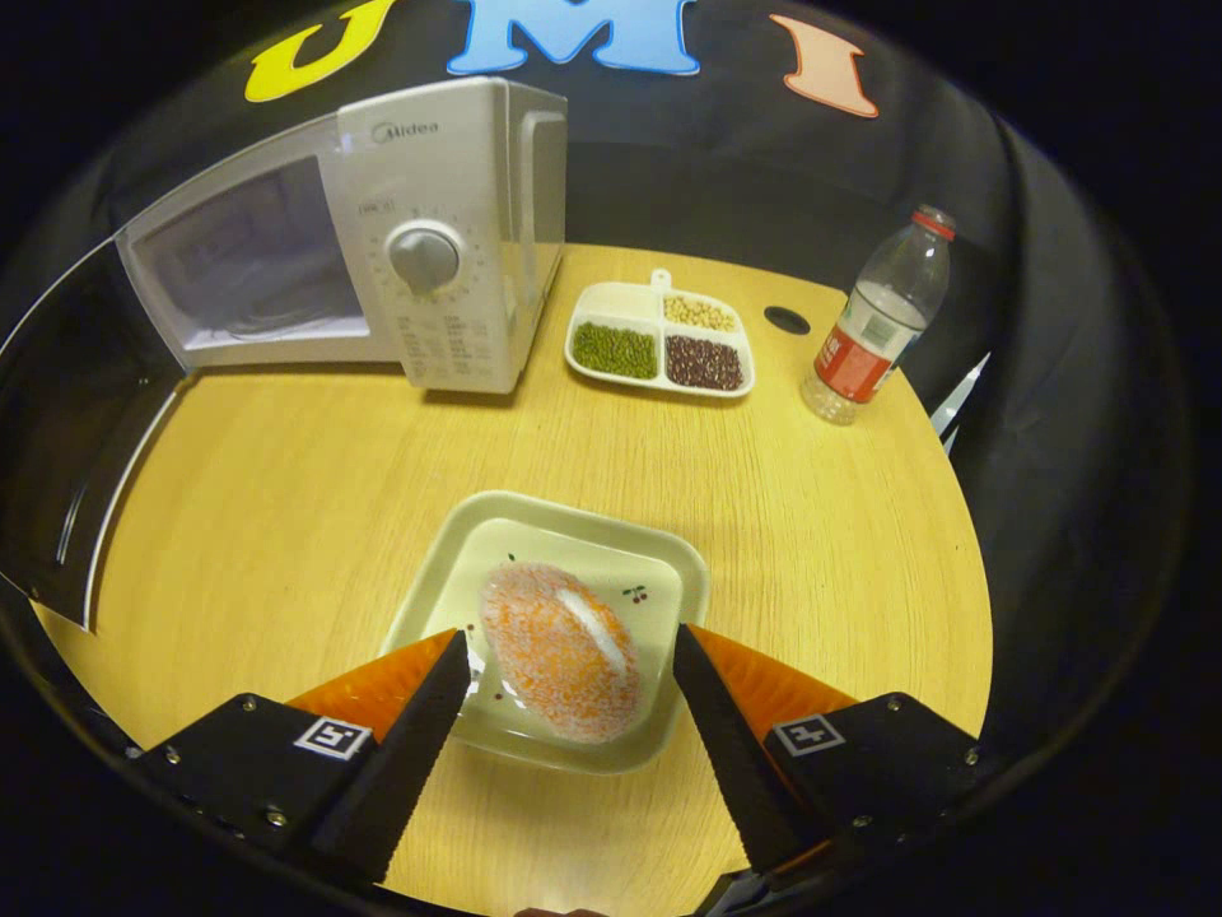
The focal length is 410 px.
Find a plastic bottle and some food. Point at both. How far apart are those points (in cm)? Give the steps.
Plastic bottle: at (894, 313), depth ≈ 19.3 cm
Food: at (611, 348), depth ≈ 33.0 cm
Offset across the image ≈ 18.8 cm
Depth offset = 33.0 − 19.3 = 13.7 cm
Straight-line distance = √(offset across the image² + depth offset²) = √(18.8² + 13.7²) = 23.3 cm
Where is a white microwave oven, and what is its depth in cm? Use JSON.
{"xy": [357, 243], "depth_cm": 19.1}
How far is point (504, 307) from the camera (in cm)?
22.5
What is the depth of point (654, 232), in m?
0.50
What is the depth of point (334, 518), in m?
0.24
